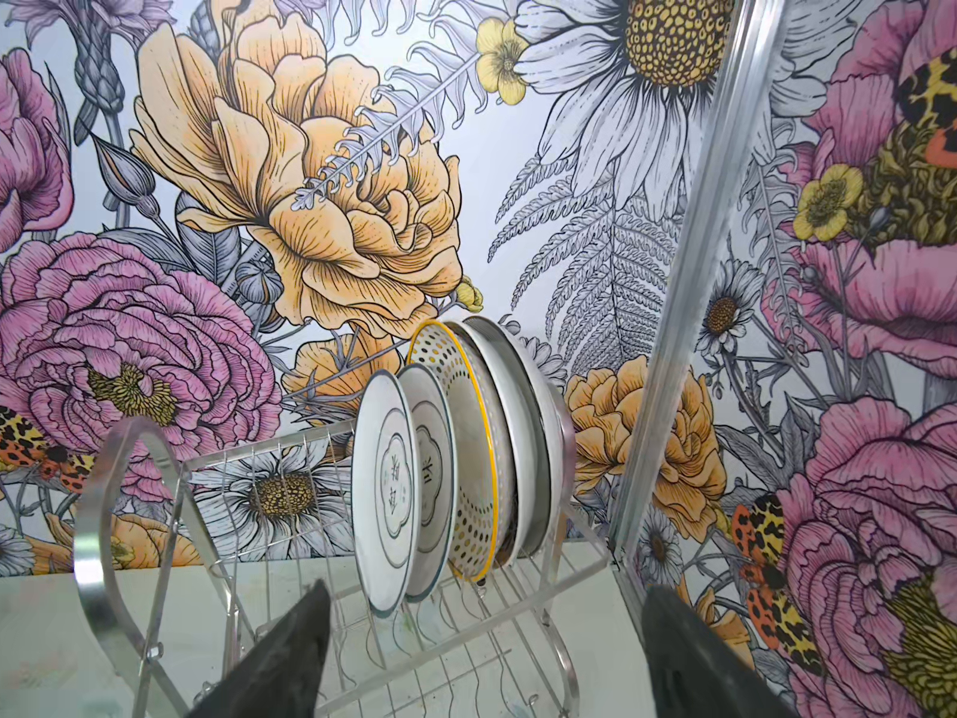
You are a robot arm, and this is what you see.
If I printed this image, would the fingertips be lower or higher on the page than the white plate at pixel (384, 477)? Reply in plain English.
The fingertips are lower in the image.
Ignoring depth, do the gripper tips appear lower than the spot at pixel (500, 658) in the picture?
No.
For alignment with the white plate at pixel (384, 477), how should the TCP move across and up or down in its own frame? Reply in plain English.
It's 8.5 centimetres left and 13.9 centimetres down in the gripper's frame.
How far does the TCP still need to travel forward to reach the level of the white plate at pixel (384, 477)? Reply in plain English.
The white plate at pixel (384, 477): 21.5 centimetres.
